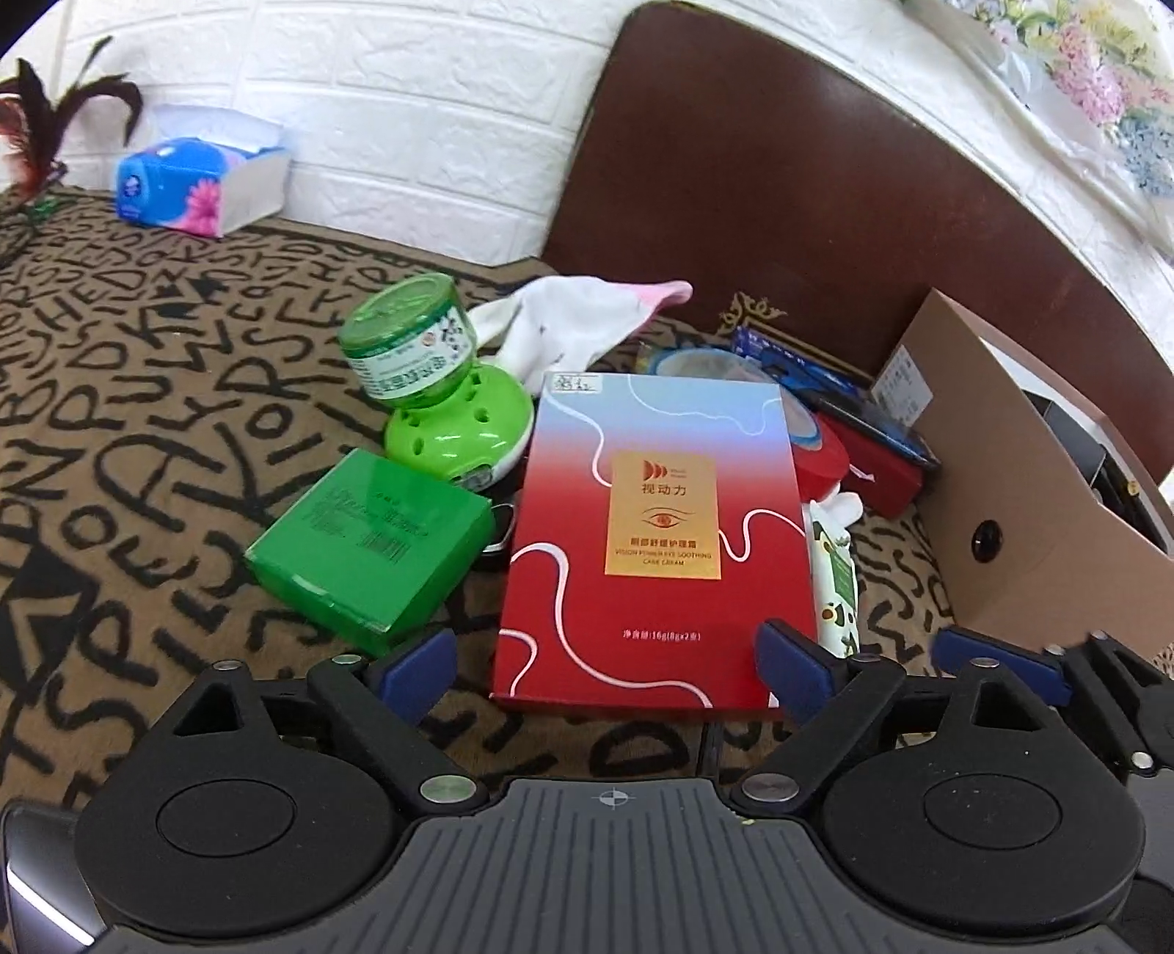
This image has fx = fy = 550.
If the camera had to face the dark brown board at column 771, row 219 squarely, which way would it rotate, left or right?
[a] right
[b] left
a
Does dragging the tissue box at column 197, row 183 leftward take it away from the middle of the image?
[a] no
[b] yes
b
